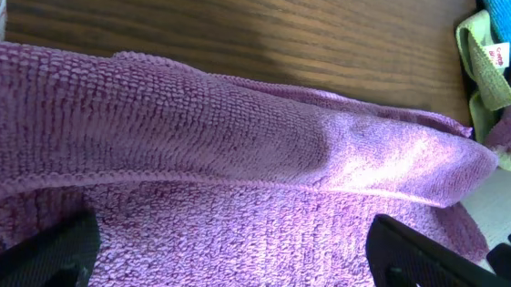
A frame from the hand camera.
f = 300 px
- Quick one: lateral offset from the jaws to the light green cloth at pixel x=493, y=97? In inches, please.
- right by 8.8 inches
- Which way is the white tag at pixel x=496, y=50 from the fingertips, left or right, and how far? In inches, please.
- right by 9.1 inches
- how much further does the gripper need to advance to be level with the white tag at pixel x=496, y=50
In inches, please.
- approximately 7.3 inches
- Is the gripper going to be short of the light green cloth at pixel x=493, y=97 even after moving 10 inches in the direction it points? (Y/N)
- N
